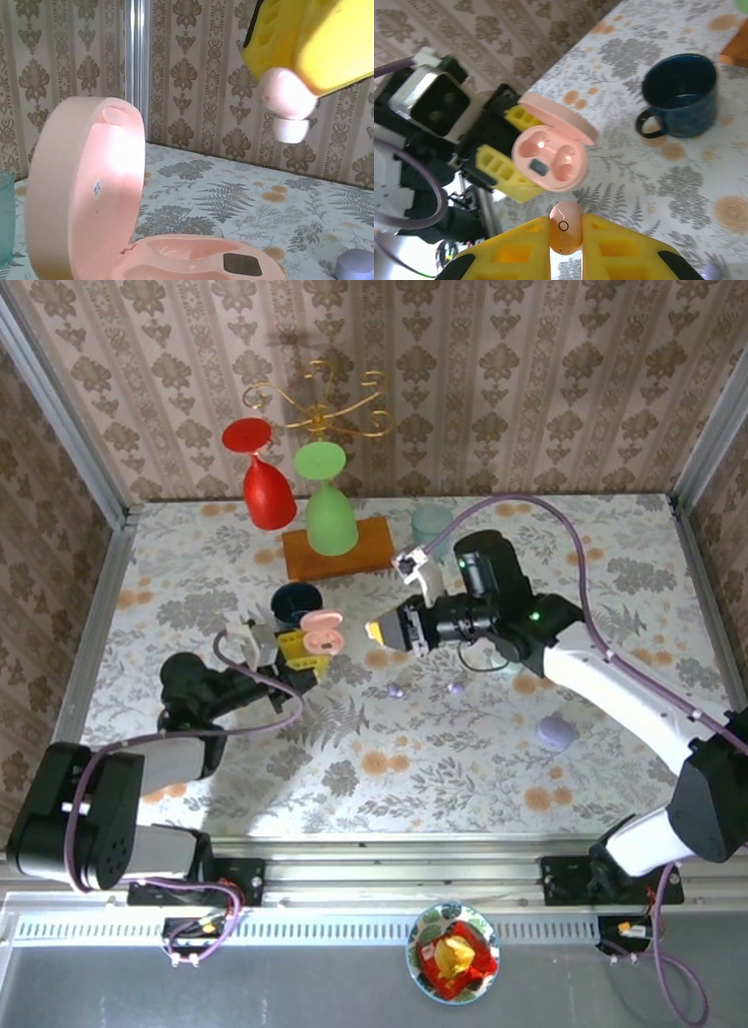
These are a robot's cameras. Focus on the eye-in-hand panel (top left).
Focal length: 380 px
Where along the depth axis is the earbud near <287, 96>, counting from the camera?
About 124 millimeters
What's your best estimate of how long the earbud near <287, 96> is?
About 26 millimeters
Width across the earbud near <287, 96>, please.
About 15 millimeters
